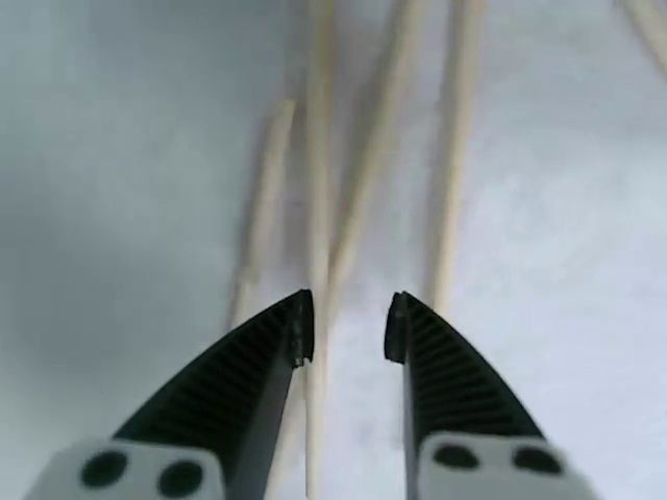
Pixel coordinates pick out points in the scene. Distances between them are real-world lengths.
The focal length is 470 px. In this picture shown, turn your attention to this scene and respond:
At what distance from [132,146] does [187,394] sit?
0.070 m

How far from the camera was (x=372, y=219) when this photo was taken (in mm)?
134

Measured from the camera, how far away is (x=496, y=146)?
0.416ft

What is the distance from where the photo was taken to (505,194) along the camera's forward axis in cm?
13.1

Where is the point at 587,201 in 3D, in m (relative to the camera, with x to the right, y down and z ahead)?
(0.068, -0.014, 0.132)

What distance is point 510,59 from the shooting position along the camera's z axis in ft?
0.391

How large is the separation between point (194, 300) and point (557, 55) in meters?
0.121

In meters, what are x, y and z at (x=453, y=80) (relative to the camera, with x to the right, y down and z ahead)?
(0.028, -0.044, 0.121)

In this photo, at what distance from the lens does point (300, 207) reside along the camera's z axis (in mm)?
133

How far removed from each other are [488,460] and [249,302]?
88 mm

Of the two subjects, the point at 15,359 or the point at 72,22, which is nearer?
the point at 72,22

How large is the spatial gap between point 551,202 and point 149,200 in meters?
0.113

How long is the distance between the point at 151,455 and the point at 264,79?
9.0 centimetres

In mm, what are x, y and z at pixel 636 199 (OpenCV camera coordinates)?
(82, -14, 132)

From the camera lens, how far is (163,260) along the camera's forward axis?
0.139m

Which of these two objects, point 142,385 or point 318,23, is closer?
point 318,23

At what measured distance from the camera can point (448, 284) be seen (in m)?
0.141

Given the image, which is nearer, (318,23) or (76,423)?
(318,23)

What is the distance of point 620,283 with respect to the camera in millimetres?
141

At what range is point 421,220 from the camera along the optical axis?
13.4cm

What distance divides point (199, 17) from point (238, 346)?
0.081 meters
